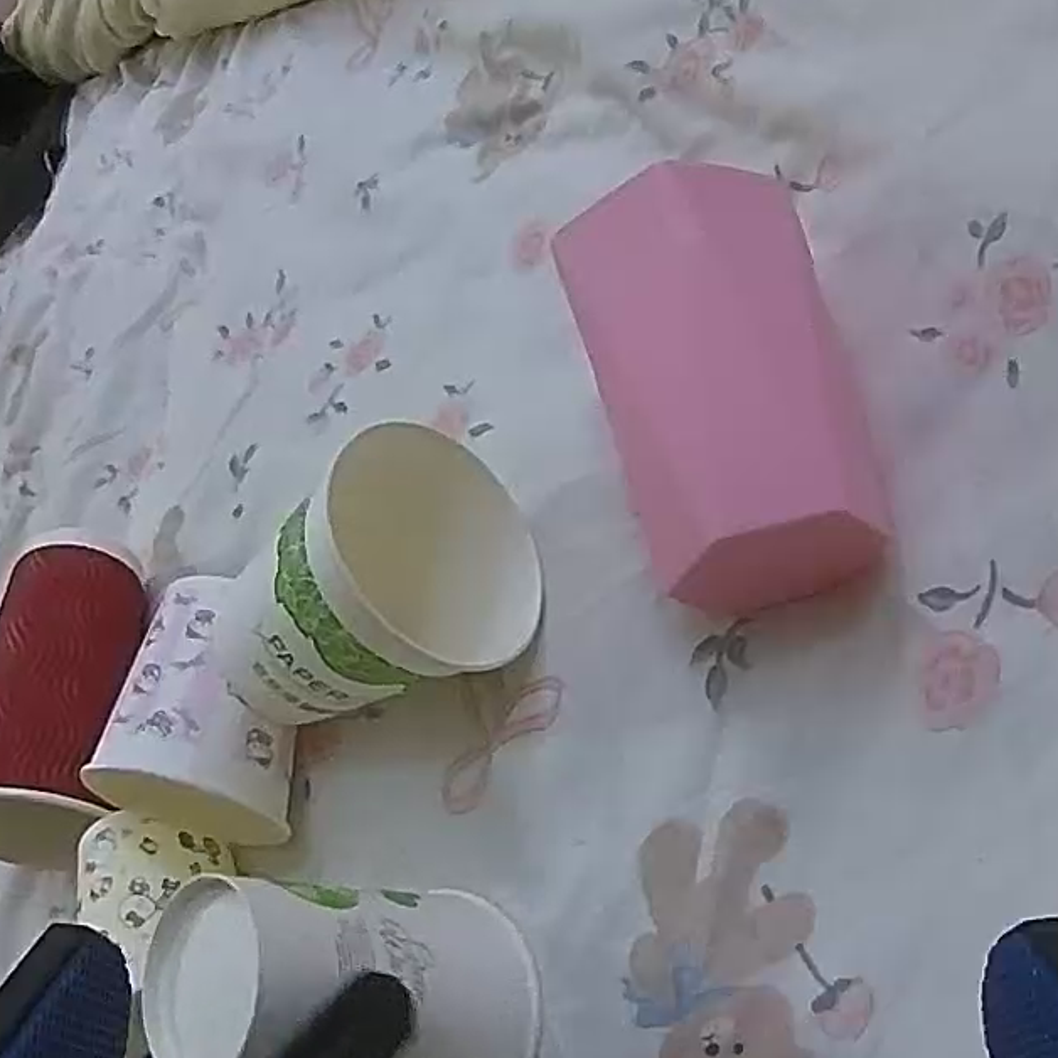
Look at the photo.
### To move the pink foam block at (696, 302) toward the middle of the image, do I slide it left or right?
left

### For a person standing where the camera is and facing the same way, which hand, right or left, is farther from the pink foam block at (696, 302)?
left

